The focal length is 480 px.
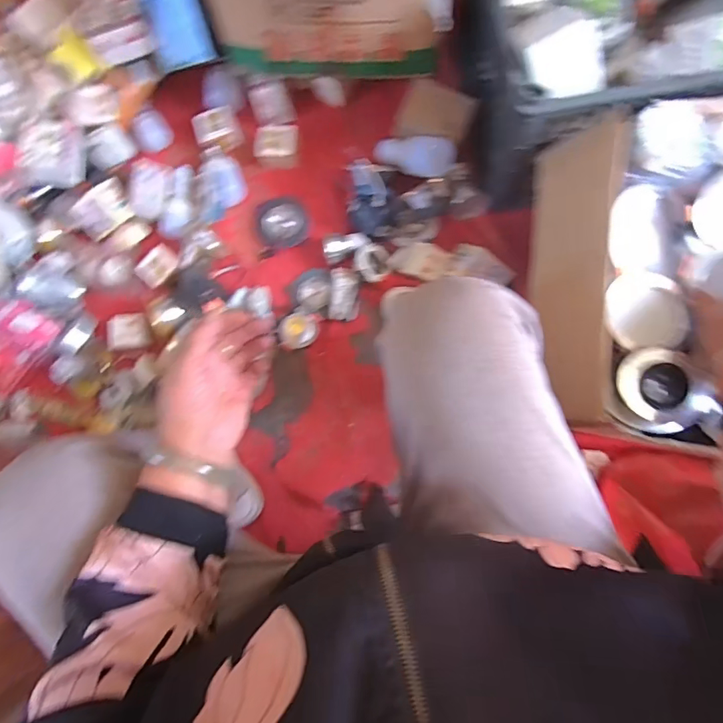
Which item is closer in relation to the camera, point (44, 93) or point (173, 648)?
point (173, 648)

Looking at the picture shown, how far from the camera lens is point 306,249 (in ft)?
2.85

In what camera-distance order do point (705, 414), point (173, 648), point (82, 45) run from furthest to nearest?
point (82, 45) → point (705, 414) → point (173, 648)

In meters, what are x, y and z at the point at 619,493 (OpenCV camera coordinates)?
(0.383, 0.196, 0.719)

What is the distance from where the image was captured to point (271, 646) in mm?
247

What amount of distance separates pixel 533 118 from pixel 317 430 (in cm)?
55.5

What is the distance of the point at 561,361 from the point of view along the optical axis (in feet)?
1.84

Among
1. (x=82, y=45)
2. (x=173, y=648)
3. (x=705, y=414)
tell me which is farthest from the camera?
(x=82, y=45)

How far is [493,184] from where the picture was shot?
781 mm

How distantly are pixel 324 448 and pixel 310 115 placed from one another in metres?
0.60

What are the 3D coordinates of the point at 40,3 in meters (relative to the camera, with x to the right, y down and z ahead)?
(-0.550, -0.612, 0.826)

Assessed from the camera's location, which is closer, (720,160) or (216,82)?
(720,160)

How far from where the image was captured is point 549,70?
55.7cm

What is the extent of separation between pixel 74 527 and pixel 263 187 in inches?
26.05

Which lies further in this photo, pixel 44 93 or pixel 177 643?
pixel 44 93

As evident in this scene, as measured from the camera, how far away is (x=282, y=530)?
799 mm

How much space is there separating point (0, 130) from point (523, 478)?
98.4cm

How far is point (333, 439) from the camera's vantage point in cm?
81.8

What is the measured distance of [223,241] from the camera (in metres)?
0.86

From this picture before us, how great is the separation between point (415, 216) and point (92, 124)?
57.4cm

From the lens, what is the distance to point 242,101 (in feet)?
2.78

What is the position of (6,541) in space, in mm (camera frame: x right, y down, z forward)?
(-266, 135, 362)

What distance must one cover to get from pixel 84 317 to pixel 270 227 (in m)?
0.36
